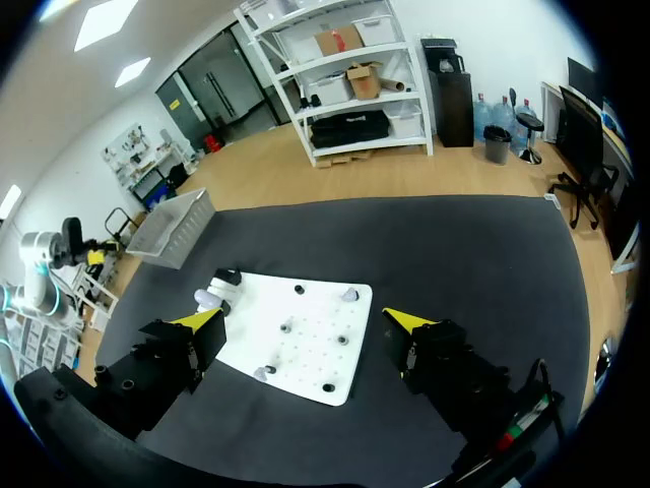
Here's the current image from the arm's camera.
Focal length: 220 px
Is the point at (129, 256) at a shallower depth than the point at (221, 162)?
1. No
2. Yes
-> 2
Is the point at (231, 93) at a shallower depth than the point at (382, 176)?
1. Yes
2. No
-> 2
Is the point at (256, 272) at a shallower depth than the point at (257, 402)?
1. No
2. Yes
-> 1
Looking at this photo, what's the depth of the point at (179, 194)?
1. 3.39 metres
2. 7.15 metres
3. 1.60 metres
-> 1
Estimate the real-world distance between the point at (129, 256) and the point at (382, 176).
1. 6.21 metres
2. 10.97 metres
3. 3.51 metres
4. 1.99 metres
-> 3
